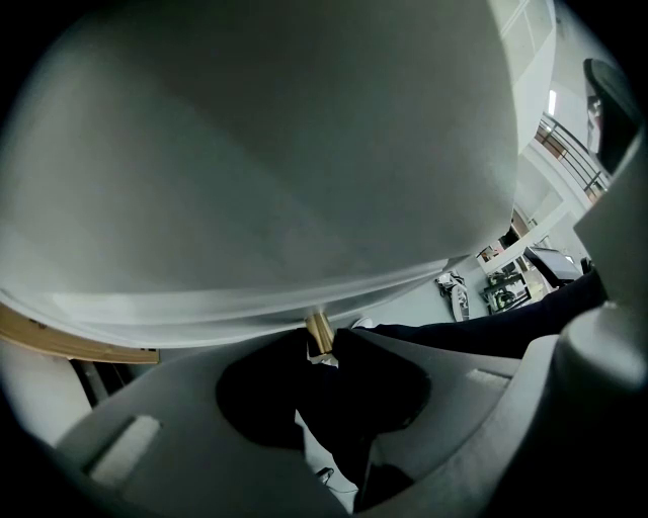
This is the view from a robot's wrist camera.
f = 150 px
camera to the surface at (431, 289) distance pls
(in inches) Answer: Around 48.6 inches.
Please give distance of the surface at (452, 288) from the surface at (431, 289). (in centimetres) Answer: Roughly 26.2 centimetres.
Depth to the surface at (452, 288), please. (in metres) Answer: Depth: 1.233 metres.
